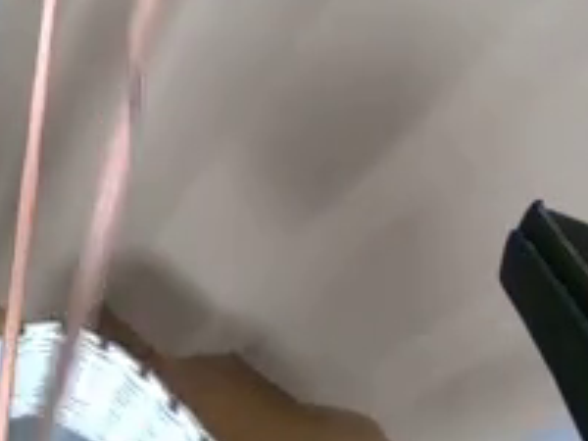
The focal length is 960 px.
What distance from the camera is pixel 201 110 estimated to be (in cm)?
77.1

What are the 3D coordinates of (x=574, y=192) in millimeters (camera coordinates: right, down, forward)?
(201, -20, 774)

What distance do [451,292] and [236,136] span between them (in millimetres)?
267

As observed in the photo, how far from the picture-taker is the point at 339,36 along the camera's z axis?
680mm

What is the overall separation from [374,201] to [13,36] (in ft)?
1.077

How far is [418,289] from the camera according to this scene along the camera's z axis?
935 mm

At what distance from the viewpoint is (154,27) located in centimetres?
69.6

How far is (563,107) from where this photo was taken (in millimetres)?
705

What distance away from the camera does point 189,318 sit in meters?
1.080

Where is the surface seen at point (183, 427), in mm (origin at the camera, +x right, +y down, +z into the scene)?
(-81, 150, 693)

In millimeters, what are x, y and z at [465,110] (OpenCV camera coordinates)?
(115, -77, 722)

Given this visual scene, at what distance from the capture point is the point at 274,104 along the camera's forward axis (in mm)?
756

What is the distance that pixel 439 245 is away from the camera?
86.9 cm

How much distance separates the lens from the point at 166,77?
2.431 ft
